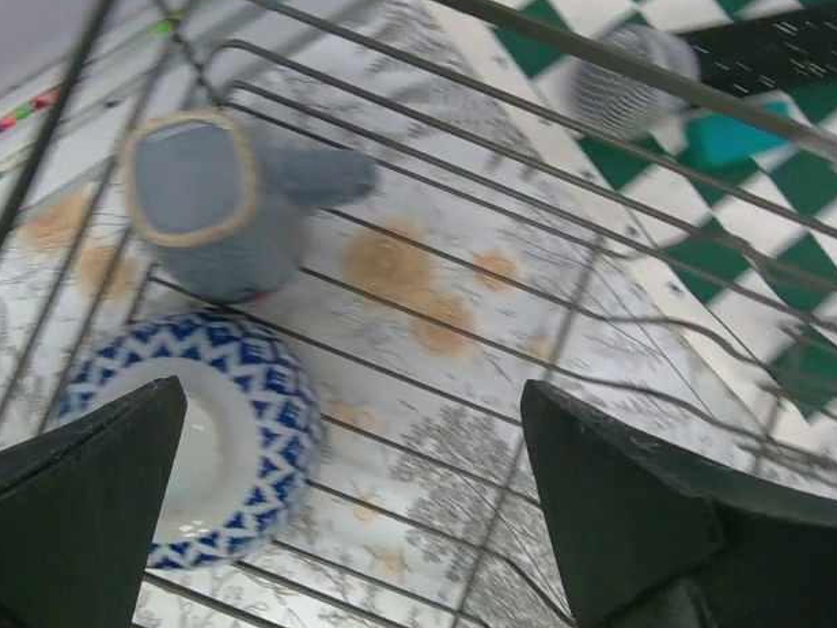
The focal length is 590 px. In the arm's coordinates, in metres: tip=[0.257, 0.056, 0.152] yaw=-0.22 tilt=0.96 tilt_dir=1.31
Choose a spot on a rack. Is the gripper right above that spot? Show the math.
Rack: pixel (347, 591)
Going straight down, the gripper lands at: (335, 382)
Error right in the picture: about 0.006 m
Error up in the picture: about -0.102 m
Picture right, in the arm's axes = (cos(yaw), sin(yaw)) = (cos(-0.22), sin(-0.22)) = (0.976, -0.218)
Picture up, in the arm's axes = (-sin(yaw), cos(yaw)) = (0.218, 0.976)
Move = error right * picture right + error up * picture up = 0.006 * (0.976, -0.218) + (-0.102) * (0.218, 0.976) = (-0.016, -0.101) m
Goal = tip + move = (0.257, 0.056) + (-0.016, -0.101) = (0.241, -0.045) m
Distance to move = sqrt((-0.016)^2 + (-0.101)^2) = 0.102 m
Lined up (within 0.02 m)? 0.102 >= 0.02, so no
